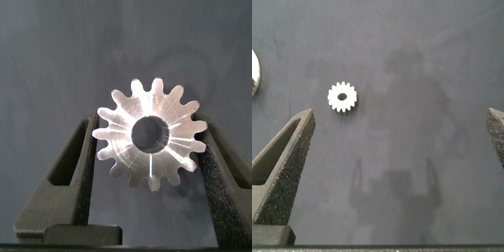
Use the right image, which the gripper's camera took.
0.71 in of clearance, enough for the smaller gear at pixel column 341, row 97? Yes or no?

No.

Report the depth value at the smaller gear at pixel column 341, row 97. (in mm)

335

